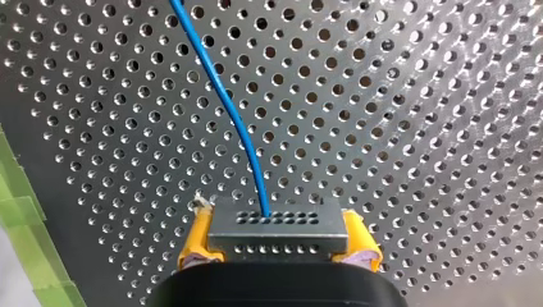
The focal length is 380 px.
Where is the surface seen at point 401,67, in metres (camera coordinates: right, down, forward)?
(0.091, -0.069, 0.275)

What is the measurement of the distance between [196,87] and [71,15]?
100 millimetres

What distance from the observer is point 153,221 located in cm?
33.1

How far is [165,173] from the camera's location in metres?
0.315

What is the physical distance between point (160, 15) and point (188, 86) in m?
0.051

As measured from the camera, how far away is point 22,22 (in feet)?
0.918

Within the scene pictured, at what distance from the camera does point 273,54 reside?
0.281 m

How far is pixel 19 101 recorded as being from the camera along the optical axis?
0.987ft

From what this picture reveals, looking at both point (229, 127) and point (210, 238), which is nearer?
point (210, 238)

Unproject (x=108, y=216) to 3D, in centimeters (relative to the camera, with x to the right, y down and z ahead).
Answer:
(-14.1, 4.5, 33.2)

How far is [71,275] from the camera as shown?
35.7 cm

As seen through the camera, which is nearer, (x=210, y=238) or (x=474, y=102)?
(x=210, y=238)

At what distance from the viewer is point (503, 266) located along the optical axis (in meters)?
0.326

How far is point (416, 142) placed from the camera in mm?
293

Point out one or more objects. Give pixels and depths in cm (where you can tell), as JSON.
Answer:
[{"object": "blue cable", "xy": [227, 102]}, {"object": "grey connector block", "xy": [278, 230], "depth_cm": 12.1}]

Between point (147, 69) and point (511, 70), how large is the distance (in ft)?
0.859

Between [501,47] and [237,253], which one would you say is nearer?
[237,253]
